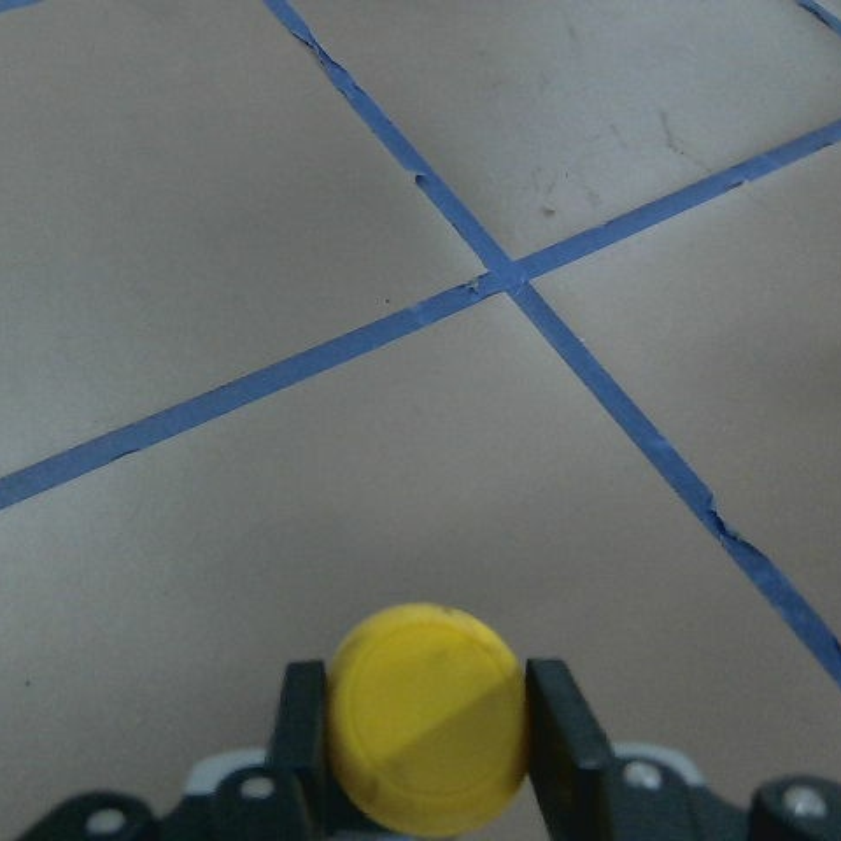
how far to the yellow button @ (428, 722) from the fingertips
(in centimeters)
1.9
